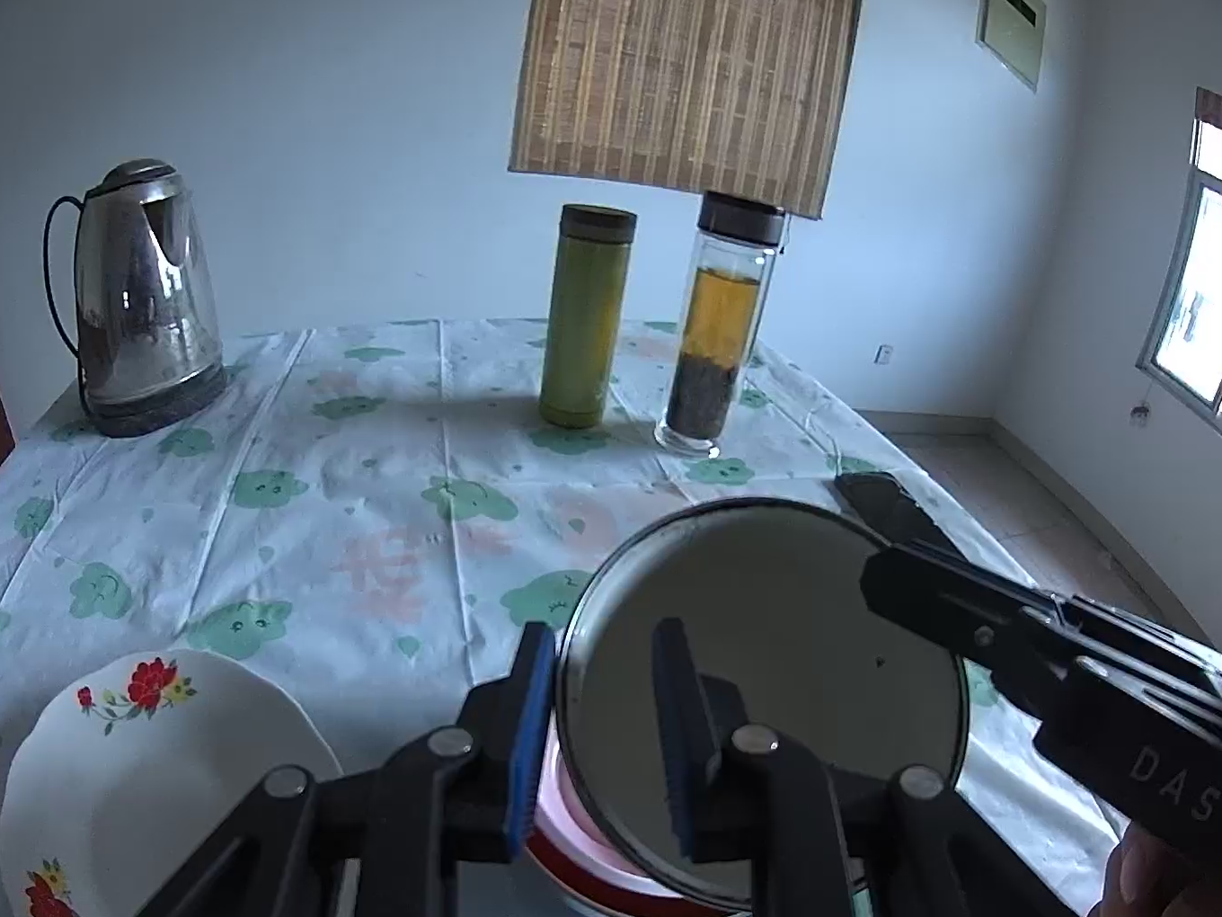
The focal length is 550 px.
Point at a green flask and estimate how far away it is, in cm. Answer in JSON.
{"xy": [585, 316], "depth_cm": 42.4}
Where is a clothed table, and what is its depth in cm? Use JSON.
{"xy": [368, 512], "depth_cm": 34.6}
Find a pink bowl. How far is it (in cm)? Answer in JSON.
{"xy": [623, 877], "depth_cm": 13.9}
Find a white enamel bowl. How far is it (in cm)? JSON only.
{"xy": [782, 672], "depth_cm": 14.4}
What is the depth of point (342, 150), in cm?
126.1
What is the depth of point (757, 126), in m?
1.567
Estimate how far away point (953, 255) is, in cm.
204.1
